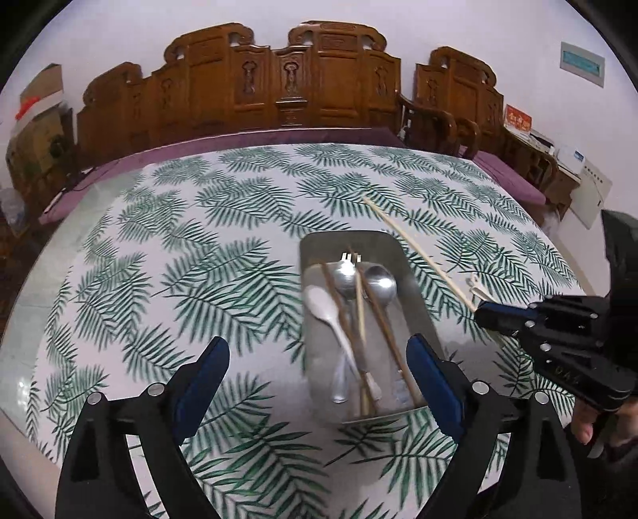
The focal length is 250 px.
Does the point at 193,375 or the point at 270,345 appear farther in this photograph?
the point at 270,345

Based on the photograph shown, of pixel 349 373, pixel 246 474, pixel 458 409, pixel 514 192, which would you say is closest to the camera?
pixel 458 409

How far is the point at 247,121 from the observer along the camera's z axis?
3.555 ft

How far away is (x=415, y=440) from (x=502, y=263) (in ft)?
1.115

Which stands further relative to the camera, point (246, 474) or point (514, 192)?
point (514, 192)

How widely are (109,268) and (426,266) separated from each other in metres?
0.519

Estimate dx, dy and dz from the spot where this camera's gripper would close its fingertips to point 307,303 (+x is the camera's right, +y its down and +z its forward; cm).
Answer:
(-1.2, 0.1, 14.4)

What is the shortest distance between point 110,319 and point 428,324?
401 mm

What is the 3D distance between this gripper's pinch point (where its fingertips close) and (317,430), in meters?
0.128

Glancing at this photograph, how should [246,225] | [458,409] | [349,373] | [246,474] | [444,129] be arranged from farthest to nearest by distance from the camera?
[444,129] → [246,225] → [349,373] → [246,474] → [458,409]

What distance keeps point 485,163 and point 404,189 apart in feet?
3.119

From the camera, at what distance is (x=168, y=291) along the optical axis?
288 millimetres

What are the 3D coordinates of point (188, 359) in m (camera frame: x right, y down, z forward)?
(-0.143, 0.096, 0.230)

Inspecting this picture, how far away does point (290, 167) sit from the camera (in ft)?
1.732

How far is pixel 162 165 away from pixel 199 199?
32.4 centimetres

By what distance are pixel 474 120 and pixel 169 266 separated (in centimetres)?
175.0

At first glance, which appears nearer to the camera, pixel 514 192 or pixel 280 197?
pixel 280 197

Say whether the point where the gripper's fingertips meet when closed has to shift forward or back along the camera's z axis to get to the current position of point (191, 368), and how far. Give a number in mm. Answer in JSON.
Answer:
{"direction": "back", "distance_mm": 43}

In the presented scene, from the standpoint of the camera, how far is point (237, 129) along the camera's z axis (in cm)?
109.8

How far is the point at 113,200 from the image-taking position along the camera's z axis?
46.1 centimetres

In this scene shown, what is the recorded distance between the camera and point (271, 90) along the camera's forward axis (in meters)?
1.007

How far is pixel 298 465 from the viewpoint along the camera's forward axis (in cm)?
16.8

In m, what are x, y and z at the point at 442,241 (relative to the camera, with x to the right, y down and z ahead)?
(0.210, -0.051, 0.376)

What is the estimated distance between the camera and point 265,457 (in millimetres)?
171

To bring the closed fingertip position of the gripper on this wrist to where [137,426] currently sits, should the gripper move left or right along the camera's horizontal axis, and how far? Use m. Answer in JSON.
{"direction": "left", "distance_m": 0.058}

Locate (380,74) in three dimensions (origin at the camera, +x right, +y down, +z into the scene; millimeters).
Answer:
(335, -1074, 987)

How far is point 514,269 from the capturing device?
0.343 metres
